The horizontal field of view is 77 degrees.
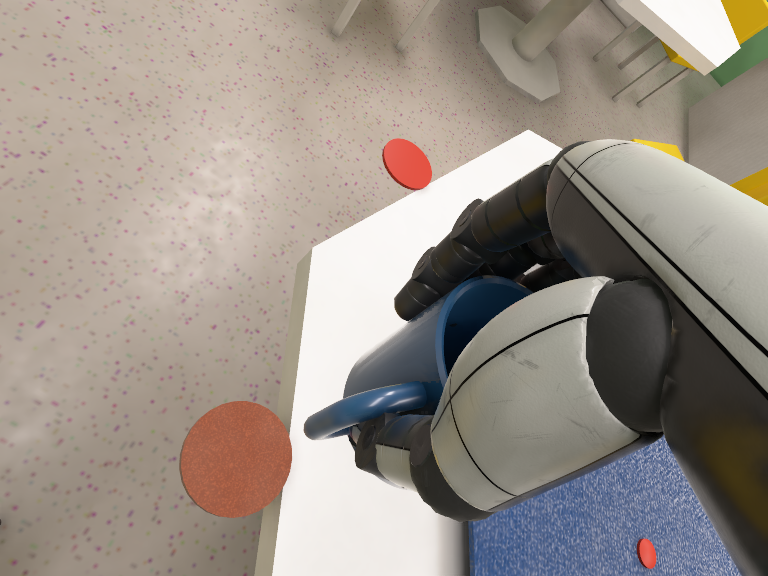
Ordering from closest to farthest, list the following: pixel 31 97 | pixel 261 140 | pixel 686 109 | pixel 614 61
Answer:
pixel 31 97 < pixel 261 140 < pixel 614 61 < pixel 686 109

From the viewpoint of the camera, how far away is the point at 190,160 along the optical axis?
138.1 cm

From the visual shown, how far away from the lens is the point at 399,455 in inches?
6.22

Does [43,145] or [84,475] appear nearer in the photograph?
[84,475]

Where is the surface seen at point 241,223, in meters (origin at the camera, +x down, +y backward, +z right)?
(-0.186, -1.394, -0.411)

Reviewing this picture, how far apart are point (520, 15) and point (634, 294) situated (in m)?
3.302

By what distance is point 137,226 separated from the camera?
1.234 meters

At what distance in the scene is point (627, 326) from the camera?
0.305 ft

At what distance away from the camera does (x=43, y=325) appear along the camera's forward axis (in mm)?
1051

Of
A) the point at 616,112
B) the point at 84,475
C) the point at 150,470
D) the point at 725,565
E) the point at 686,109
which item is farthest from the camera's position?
the point at 686,109

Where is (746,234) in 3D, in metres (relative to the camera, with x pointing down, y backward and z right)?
(-0.010, -0.088, 0.066)

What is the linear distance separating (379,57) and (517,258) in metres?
2.007

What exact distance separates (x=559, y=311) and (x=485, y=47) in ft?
8.864

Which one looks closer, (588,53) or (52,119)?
(52,119)

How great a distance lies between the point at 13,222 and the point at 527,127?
7.115 feet

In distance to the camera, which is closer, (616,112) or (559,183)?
(559,183)

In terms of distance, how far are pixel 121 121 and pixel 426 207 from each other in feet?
3.370

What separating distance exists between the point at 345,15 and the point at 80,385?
155.8 centimetres

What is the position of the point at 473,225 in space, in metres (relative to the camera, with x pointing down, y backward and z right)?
(-0.027, -0.211, 0.039)

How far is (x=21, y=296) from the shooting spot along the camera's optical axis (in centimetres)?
104.8

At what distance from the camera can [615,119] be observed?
10.020 ft

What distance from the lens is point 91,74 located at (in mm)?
1317

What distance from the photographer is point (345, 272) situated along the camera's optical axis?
0.607 m
